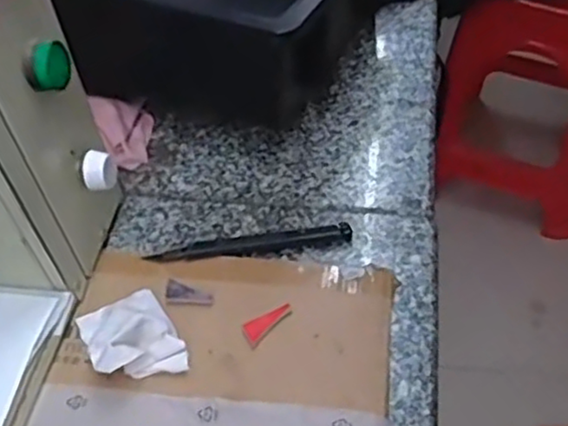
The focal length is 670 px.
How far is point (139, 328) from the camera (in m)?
0.42
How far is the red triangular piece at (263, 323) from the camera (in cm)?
45.4
